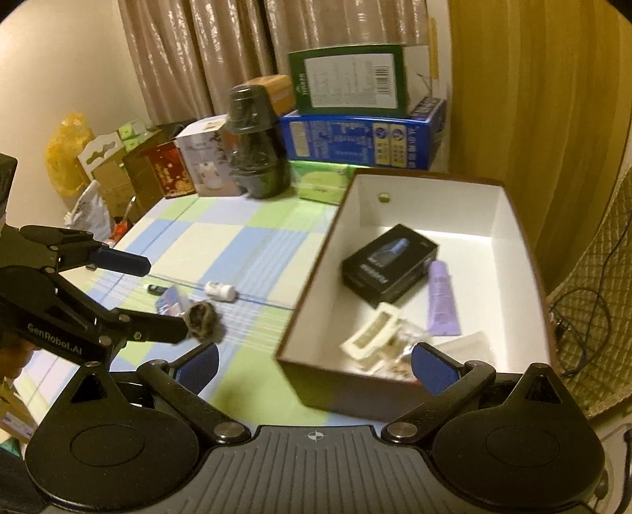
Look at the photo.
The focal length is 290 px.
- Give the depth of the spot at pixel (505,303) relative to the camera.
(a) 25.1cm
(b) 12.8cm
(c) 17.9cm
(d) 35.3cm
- (d)
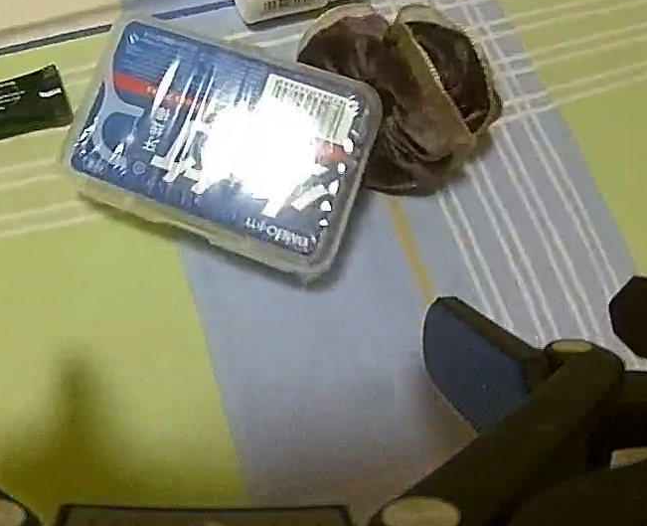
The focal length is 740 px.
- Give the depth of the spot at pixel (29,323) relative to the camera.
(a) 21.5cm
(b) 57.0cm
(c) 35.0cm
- (a)
